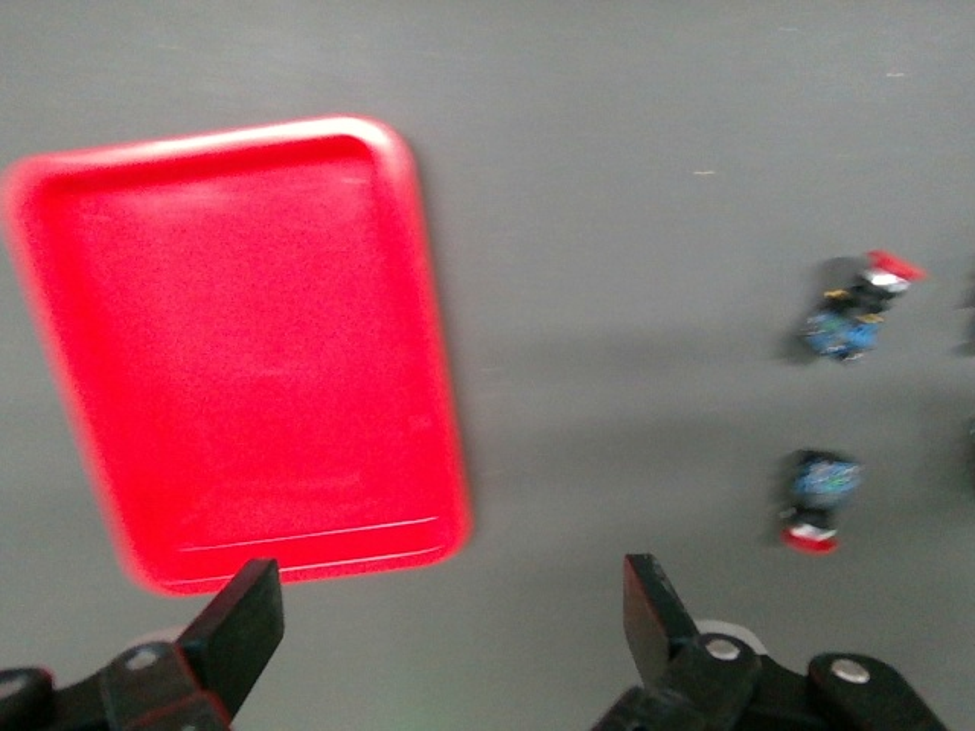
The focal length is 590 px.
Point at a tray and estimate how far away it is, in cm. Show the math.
Pixel: (434, 381)
Edge pixels: (64, 388), (441, 327)
Size in the image = √((441 - 64)² + (388 - 327)²) = 382 px
Real size ≈ 27.4 cm
Depth = focal length · real size / size in the image = 590 · 27.4 / 382 = 42.3 cm
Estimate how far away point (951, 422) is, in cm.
48.0
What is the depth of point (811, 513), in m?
0.476
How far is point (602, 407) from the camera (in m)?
0.466
